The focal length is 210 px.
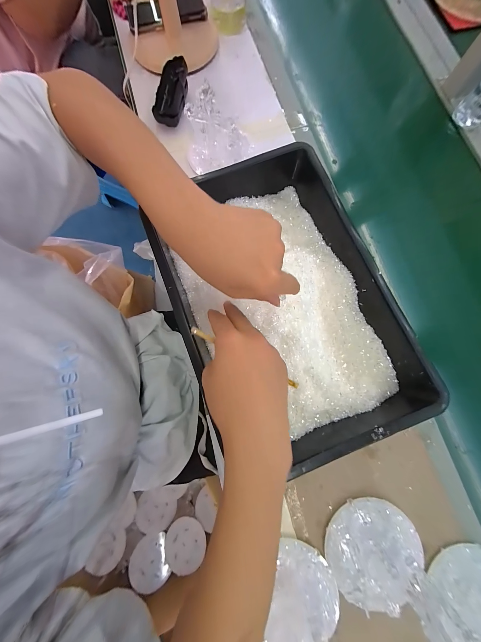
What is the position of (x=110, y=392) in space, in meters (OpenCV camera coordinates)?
(-0.172, 0.094, 0.281)

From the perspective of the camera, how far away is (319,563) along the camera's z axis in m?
0.29

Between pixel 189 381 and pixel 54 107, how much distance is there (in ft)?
1.41

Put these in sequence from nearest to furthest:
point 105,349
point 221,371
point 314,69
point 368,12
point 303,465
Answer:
point 221,371, point 303,465, point 105,349, point 368,12, point 314,69

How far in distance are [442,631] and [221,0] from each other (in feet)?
3.55

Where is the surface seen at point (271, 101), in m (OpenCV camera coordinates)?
(0.068, -0.487, 0.474)

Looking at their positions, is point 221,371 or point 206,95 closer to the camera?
point 221,371

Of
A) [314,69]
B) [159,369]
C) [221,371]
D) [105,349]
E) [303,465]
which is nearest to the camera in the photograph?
[221,371]

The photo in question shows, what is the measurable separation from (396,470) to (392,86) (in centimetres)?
109.6

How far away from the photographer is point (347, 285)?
31.7 cm

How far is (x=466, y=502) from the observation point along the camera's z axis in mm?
312

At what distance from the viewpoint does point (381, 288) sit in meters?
0.28

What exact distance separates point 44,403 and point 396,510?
1.508 ft

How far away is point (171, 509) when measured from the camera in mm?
715

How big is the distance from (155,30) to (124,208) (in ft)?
3.10

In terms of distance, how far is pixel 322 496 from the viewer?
31.4 centimetres

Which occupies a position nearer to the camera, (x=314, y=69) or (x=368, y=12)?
(x=368, y=12)

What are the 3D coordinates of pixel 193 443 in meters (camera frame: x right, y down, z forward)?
(-0.093, 0.243, 0.423)

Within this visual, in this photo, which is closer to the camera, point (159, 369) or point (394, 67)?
point (159, 369)

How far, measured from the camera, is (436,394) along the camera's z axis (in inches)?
9.87

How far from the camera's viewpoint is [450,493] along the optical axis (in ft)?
1.03

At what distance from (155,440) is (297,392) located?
271mm

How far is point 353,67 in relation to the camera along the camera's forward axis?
765mm
